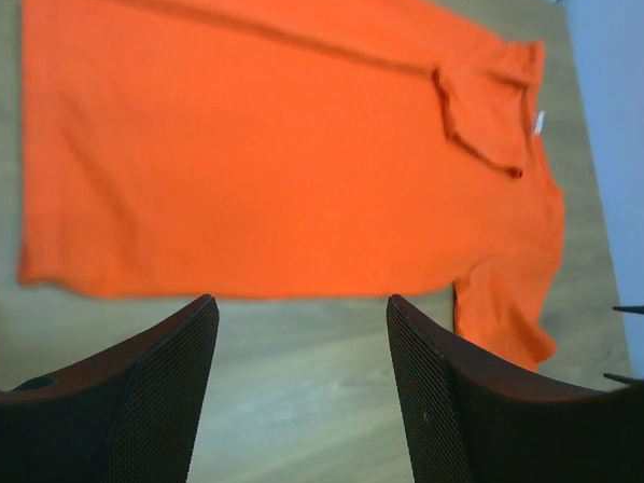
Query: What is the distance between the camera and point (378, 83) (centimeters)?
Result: 43.3 cm.
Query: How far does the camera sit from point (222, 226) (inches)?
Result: It's about 12.2 in away.
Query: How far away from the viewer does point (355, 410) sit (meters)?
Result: Approximately 0.352 m.
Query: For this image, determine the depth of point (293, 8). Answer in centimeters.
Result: Its depth is about 38.3 cm.
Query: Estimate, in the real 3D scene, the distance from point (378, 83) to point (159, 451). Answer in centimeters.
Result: Somewhere around 40.9 cm.
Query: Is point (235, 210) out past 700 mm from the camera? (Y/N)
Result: N
